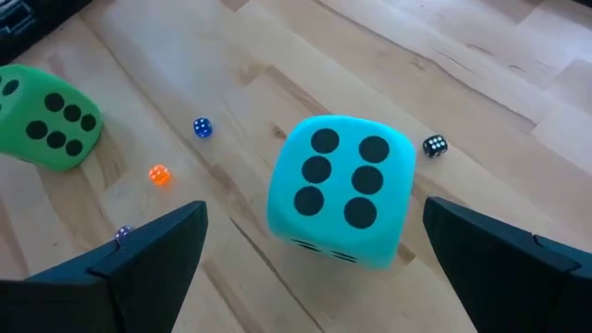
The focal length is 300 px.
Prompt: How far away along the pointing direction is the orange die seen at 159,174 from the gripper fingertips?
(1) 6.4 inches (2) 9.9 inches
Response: 1

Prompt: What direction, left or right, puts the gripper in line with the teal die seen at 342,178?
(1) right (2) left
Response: 1

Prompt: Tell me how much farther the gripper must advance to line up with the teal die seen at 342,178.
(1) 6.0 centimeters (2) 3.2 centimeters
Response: 1

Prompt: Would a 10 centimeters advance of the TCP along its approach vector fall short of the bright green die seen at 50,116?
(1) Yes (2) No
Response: 1

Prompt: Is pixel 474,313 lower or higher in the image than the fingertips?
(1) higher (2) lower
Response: 2

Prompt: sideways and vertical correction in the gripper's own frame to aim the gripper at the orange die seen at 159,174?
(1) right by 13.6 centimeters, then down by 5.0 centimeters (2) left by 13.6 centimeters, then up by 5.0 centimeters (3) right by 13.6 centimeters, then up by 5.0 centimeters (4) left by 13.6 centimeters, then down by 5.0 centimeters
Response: 4

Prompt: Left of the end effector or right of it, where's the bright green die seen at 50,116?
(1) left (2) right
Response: 1

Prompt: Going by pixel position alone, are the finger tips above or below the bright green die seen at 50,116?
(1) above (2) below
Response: 2

